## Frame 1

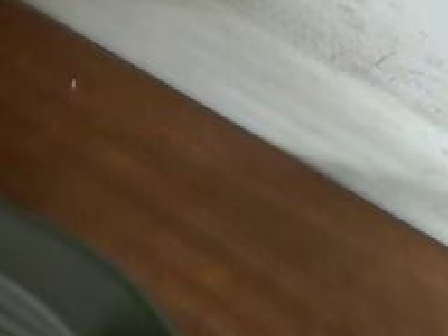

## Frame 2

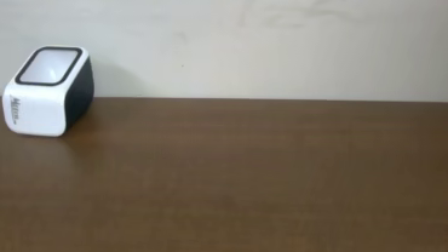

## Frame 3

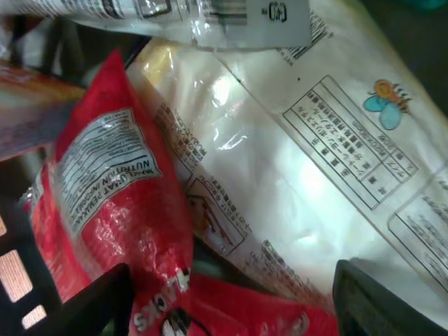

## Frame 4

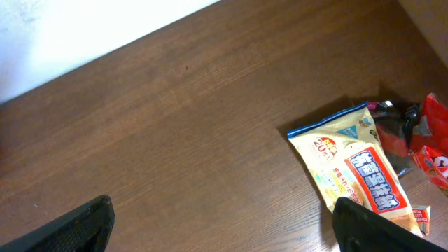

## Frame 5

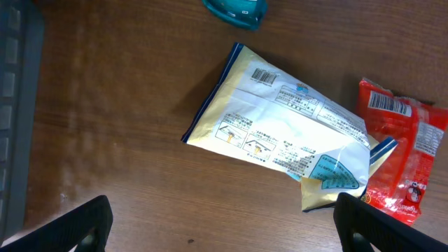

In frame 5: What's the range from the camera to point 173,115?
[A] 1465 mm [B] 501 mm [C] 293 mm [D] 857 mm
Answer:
[C] 293 mm
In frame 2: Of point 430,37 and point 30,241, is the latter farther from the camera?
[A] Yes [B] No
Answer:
[B] No
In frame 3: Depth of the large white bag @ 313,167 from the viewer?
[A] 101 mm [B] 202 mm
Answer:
[A] 101 mm
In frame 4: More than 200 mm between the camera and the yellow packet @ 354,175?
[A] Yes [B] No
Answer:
[A] Yes
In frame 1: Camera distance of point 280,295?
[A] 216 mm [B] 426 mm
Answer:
[B] 426 mm
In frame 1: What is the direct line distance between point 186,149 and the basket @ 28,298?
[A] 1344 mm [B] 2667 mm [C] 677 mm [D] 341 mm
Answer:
[D] 341 mm
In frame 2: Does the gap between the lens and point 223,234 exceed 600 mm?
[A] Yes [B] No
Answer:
[B] No
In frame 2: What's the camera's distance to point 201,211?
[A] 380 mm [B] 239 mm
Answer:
[A] 380 mm
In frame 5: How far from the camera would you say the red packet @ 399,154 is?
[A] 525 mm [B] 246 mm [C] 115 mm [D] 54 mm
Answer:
[B] 246 mm
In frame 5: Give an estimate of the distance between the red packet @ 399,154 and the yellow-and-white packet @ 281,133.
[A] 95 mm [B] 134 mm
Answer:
[B] 134 mm
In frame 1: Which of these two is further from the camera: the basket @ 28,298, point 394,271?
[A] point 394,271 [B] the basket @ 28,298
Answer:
[A] point 394,271
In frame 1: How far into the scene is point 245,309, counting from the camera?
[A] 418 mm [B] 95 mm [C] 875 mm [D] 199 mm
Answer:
[A] 418 mm
